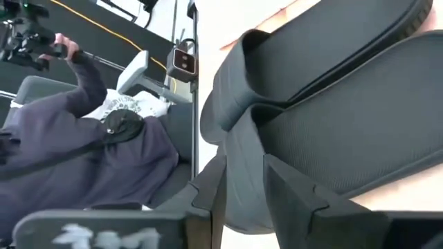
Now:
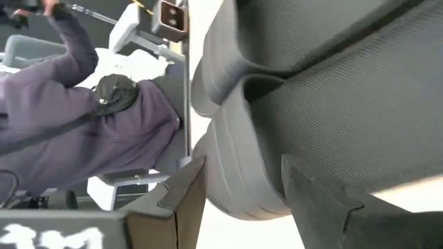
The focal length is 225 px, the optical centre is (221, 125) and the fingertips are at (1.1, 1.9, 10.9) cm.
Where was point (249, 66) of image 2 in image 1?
[255, 97]
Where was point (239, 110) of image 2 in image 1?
[249, 131]
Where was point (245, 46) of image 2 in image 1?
[251, 81]
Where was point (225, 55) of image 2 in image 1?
[235, 88]
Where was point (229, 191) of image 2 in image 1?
[241, 204]
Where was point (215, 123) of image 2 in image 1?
[225, 145]
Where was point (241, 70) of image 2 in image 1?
[248, 99]
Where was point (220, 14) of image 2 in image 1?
[230, 58]
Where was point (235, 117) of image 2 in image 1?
[245, 138]
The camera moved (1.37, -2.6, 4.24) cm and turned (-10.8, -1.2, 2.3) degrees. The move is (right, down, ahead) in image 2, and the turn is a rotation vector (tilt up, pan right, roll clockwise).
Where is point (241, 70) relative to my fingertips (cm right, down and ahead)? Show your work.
Same point in image 1: (248, 99)
Lens distortion: small
Without the rotation = (248, 99) rotated by (10.8, 1.2, -2.3) degrees = (252, 53)
Shift in y = 53 − 70 = -17 px
Pixels from centre = 53 − 125 = -72 px
Depth = (focal length × move down − pixels from centre × move ahead) / shift = (225 × (-2.6) − (-72) × 4.24) / (-17) = (-585 − (-305.28)) / (-17) = -279.72 / (-17) = 16.5 cm
Right of the camera = (x − centre x) × depth / focal length = (241 − 221) × 16.5 / 225 = 1.5 cm
Down from the camera = (y − centre y) × depth / focal length = (70 − 125) × 16.5 / 225 = -4.0 cm
Offset = (right, down, depth) − fingertips = (1.5, -4.0, 16.5) − (1.1, 1.9, 10.9) = (0.4, -5.9, 5.6) cm
Is that point where the fingertips would close? no
